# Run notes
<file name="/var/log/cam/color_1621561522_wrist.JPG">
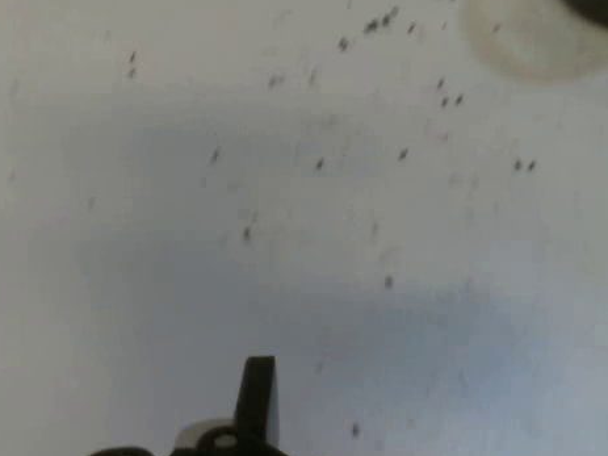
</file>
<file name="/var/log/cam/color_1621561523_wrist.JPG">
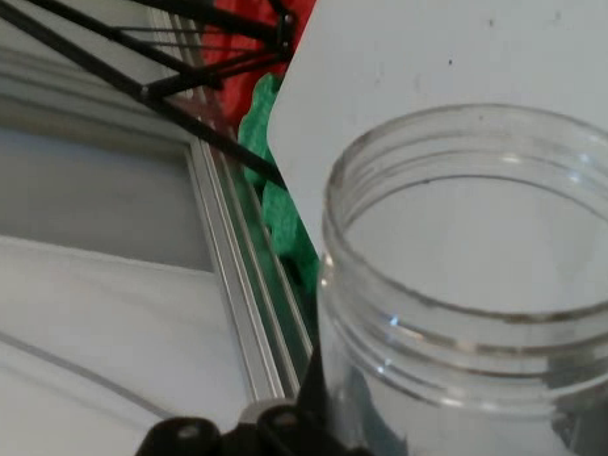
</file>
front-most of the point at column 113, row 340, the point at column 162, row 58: The point at column 113, row 340
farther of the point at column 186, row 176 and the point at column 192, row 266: The point at column 186, row 176
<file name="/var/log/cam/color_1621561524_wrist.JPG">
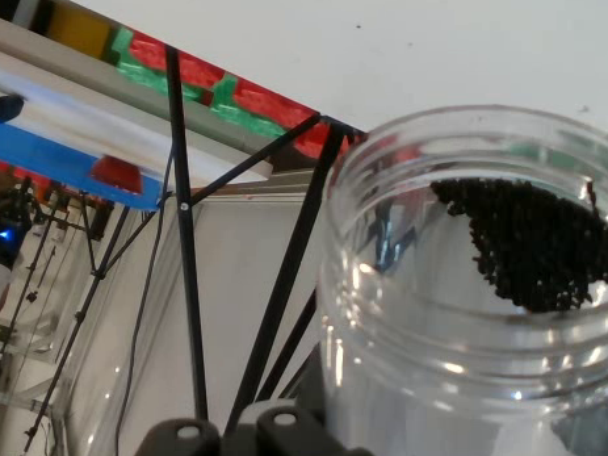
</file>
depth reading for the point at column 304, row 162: 1.71 m
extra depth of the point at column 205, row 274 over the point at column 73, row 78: 1.15 m
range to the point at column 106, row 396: 3.12 m
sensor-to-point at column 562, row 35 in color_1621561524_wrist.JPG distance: 0.44 m
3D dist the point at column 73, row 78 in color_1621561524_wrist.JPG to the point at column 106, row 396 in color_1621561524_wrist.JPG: 2.13 m
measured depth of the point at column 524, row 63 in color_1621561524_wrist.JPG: 0.49 m
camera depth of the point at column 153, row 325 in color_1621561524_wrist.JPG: 2.79 m
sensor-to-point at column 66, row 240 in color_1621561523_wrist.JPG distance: 0.87 m
